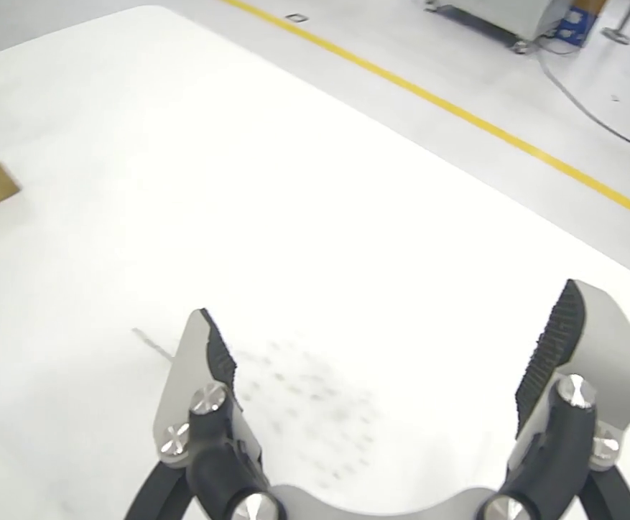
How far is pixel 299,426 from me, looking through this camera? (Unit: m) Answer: Depth: 0.219 m.
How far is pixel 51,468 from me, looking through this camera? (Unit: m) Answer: Depth: 0.206 m.
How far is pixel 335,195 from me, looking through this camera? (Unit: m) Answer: Depth: 0.354 m.
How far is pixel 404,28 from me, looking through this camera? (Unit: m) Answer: Depth: 2.500 m.
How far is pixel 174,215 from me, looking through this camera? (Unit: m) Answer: Depth: 0.332 m.
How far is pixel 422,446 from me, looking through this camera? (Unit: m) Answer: Depth: 0.209 m.
